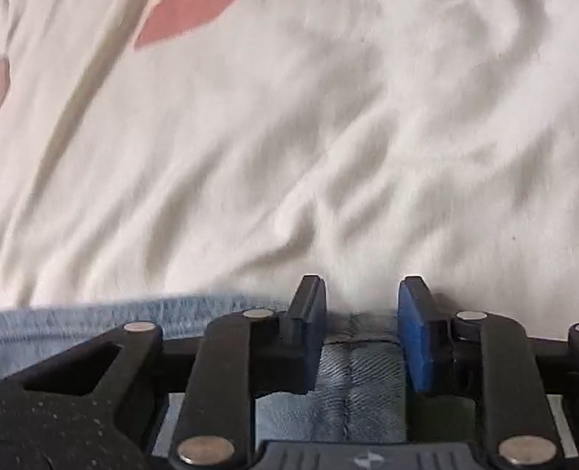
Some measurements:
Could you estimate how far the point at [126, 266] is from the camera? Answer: 20.8 cm
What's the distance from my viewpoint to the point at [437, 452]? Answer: 6.0 cm
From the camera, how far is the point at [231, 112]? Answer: 22.4 cm
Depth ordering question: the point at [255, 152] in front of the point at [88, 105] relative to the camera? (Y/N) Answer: Y
